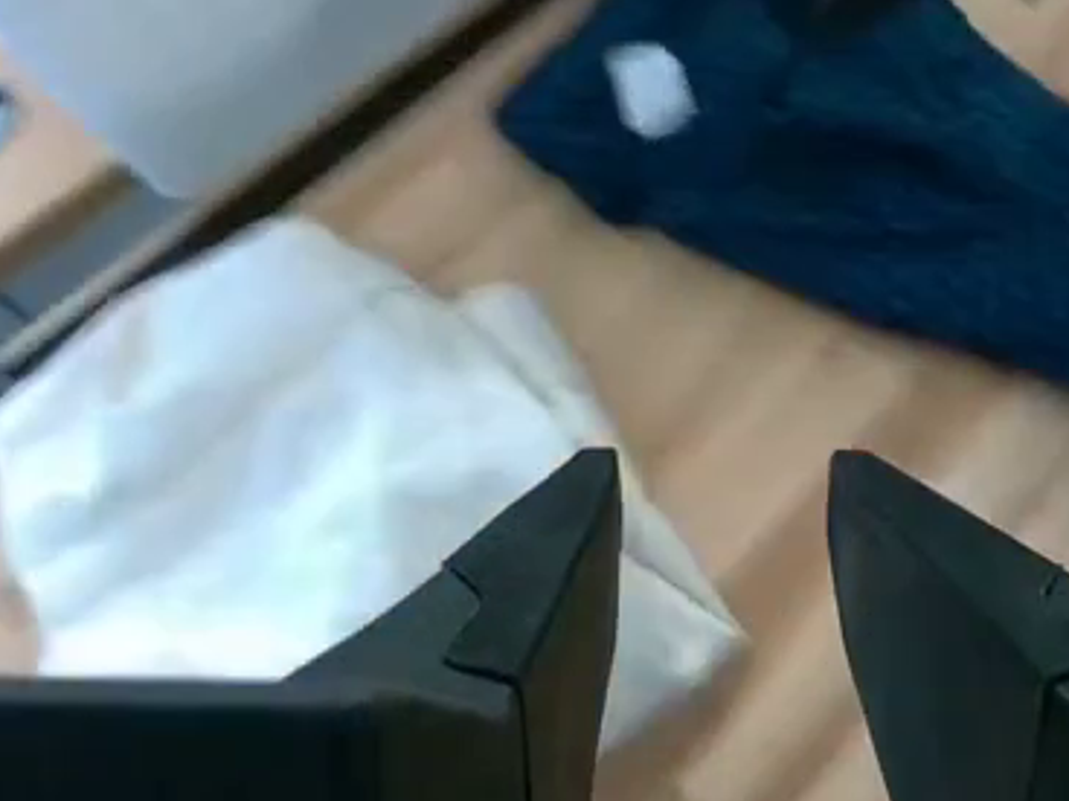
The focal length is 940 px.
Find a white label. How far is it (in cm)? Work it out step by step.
Location: (657, 108)
Endpoints: (618, 98), (688, 79)
Size in pixels = √((688 − 618)² + (98 − 79)²) = 73 px
Real size ≈ 4.2 cm
Depth = focal length × real size / size in pixels = 940 × 4.2 / 73 = 54.1 cm
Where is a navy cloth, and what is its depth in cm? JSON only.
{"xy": [904, 184], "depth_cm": 50.8}
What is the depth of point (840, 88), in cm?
53.3
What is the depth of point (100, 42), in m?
0.43
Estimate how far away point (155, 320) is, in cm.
45.6
